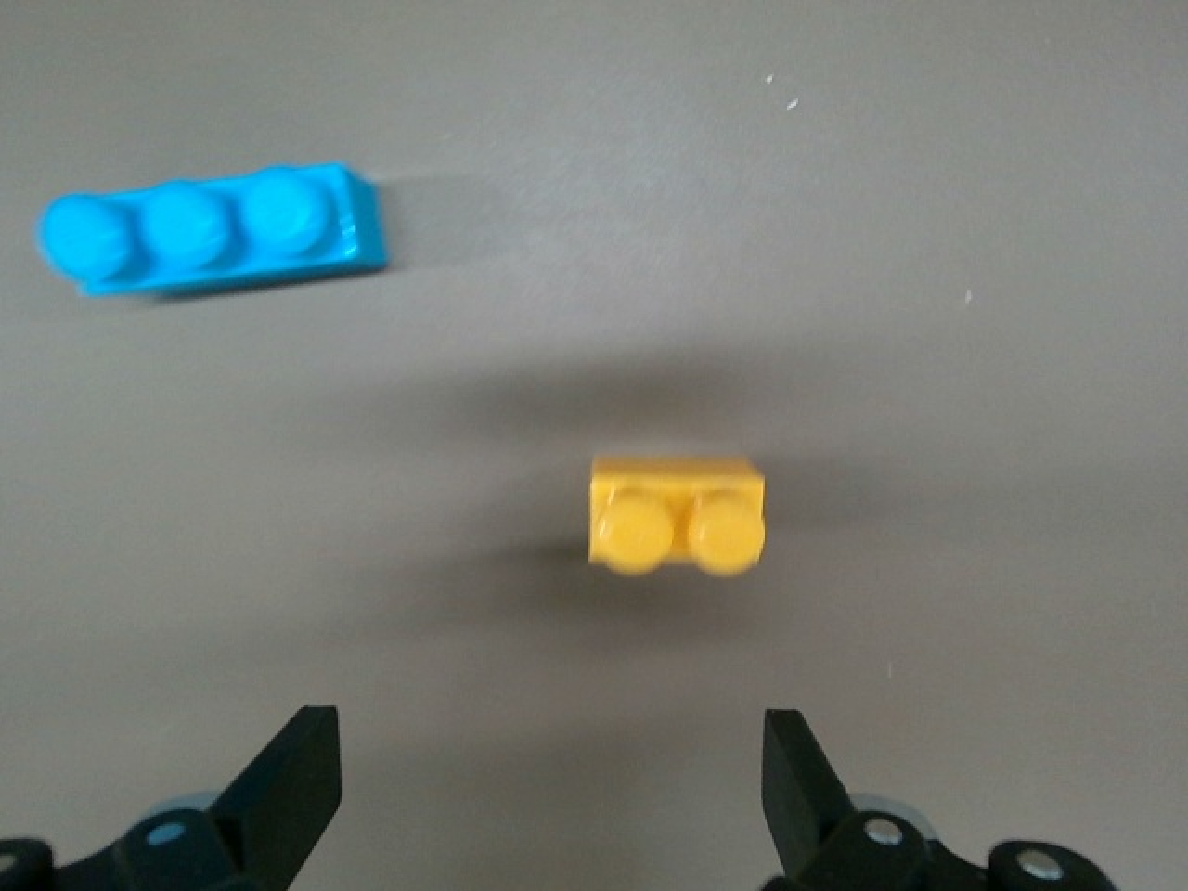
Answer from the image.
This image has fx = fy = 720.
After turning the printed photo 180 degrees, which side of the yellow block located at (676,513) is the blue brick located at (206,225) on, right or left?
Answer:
right
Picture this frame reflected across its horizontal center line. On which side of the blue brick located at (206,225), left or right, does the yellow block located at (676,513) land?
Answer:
right
